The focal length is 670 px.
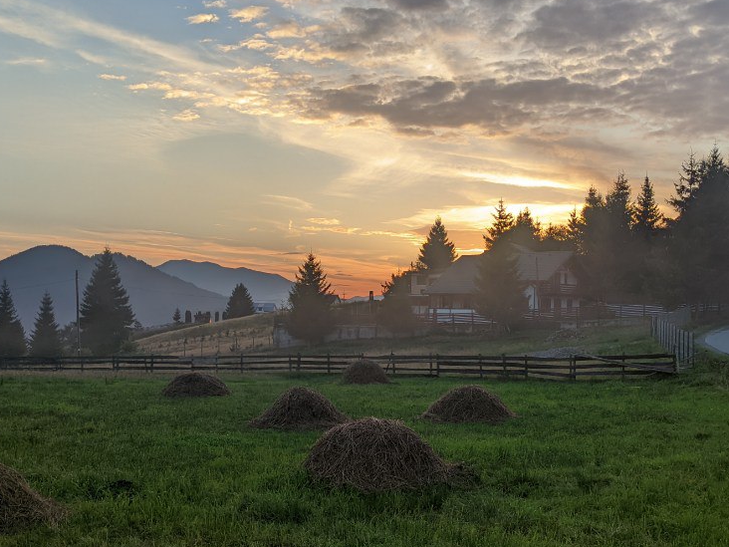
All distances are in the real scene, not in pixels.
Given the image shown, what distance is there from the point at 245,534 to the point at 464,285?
66166mm

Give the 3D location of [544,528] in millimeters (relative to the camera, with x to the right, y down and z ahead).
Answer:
(2201, 3136, 8118)

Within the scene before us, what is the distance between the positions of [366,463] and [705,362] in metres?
21.5

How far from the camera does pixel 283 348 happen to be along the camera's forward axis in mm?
60266

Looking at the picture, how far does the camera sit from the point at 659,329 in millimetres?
38008

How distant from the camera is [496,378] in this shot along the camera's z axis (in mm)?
29313

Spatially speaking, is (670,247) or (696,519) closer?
(696,519)

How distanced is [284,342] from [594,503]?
5559 cm

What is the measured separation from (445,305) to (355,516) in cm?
6667

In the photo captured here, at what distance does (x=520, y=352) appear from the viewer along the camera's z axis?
152 feet

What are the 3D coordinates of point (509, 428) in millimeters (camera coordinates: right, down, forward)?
(3427, 3699, 15752)

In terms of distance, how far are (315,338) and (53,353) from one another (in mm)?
30323

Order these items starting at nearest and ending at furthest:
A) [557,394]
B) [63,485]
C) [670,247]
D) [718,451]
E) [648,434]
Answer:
[63,485]
[718,451]
[648,434]
[557,394]
[670,247]

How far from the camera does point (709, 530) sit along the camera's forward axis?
308 inches

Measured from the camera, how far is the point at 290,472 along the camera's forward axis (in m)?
10.8

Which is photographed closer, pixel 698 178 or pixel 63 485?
pixel 63 485

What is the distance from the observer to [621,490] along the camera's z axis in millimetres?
9763

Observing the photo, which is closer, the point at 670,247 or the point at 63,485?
the point at 63,485

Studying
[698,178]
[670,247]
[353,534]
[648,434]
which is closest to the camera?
[353,534]

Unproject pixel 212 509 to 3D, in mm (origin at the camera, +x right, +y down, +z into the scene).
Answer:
(-2015, 3133, 8689)

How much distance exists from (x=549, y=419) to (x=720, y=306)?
52.9 metres

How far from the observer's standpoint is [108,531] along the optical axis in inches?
308

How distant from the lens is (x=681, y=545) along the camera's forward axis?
24.1 ft
